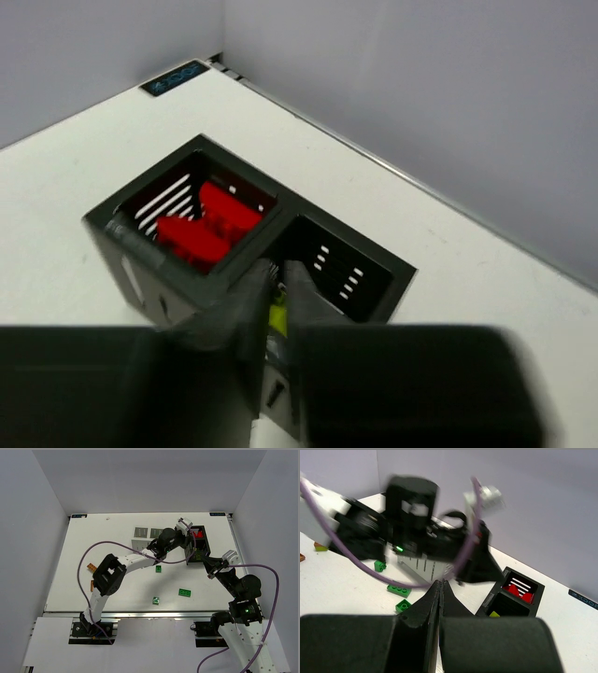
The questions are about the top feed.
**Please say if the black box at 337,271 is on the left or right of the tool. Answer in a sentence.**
To center on the black box at 337,271, the arm must translate right.

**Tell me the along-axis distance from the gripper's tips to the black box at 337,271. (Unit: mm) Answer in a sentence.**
In the pointing direction, the distance still to close between the jaws and the black box at 337,271 is 64 mm.

